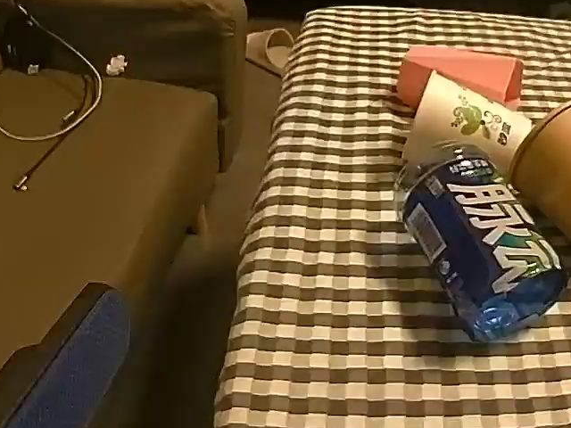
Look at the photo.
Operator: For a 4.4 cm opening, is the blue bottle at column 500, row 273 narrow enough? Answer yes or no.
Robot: no
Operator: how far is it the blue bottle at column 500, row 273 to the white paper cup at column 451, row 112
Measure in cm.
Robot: 14
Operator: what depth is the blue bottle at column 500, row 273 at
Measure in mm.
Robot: 259
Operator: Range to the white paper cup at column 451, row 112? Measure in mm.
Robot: 369
